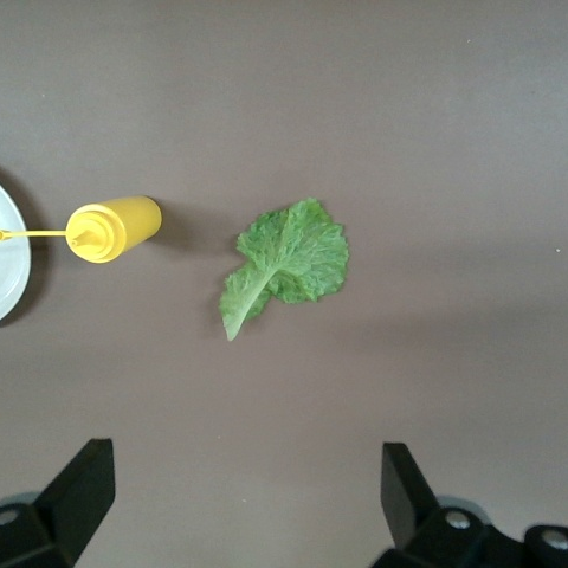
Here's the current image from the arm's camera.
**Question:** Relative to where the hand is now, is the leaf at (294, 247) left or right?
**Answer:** right

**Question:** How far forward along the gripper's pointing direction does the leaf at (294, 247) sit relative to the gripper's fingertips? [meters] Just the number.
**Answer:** 0.342

